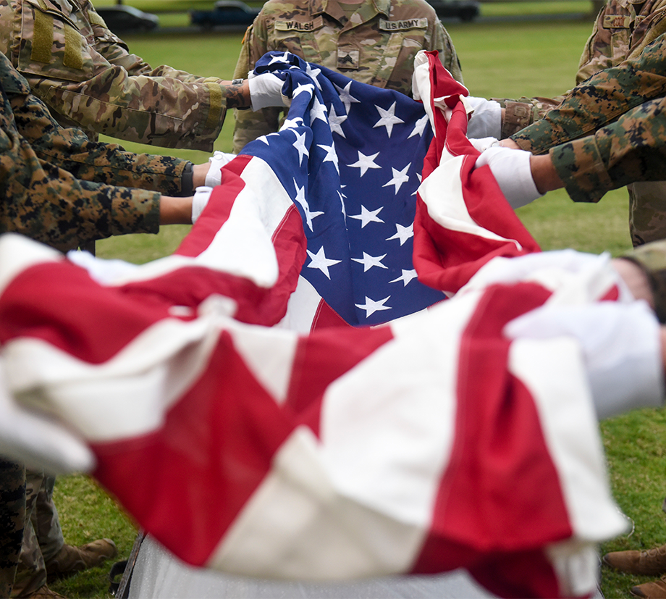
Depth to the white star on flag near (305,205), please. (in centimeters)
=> 195.9 cm
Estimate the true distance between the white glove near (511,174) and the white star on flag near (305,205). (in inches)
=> 16.9 in
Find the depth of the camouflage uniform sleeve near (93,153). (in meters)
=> 1.981 m
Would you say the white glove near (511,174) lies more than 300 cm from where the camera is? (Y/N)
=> N
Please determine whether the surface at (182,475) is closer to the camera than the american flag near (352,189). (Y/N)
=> Y
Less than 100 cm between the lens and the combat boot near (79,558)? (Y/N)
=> N
